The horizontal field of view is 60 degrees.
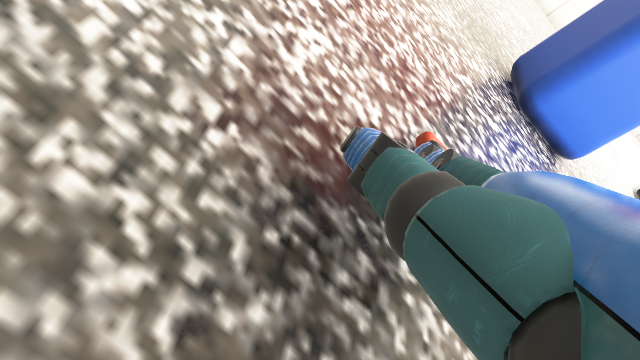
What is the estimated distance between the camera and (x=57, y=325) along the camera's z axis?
93 mm

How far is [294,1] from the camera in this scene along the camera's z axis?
0.782ft

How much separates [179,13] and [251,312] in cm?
9.5

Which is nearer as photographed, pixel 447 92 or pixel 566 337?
pixel 566 337

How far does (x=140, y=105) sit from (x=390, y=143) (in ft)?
0.211

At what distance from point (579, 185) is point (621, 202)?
0.050 ft

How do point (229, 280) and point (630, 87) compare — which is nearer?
point (229, 280)

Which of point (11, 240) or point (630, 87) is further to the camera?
point (630, 87)

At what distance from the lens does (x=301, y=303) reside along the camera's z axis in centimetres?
14.1

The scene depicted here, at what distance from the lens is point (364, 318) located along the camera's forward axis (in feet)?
0.518

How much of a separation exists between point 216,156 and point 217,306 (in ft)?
0.141

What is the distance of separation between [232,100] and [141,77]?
0.031m

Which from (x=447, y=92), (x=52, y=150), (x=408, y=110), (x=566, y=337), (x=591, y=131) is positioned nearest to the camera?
(x=566, y=337)

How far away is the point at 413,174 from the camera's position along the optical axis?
0.413 feet

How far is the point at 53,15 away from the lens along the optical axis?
12.9cm

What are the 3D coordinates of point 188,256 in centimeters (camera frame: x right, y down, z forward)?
(-2.9, 1.7, 12.2)

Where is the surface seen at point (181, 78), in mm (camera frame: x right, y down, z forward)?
(-38, -28, 152)

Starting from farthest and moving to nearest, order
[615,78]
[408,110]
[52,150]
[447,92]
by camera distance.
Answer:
[615,78], [447,92], [408,110], [52,150]

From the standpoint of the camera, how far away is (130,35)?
146 mm

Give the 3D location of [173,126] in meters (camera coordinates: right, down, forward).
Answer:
(-0.037, -0.014, 0.140)

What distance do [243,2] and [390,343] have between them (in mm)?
130

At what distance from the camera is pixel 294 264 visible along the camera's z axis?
0.147m

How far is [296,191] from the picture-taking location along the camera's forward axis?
0.165m
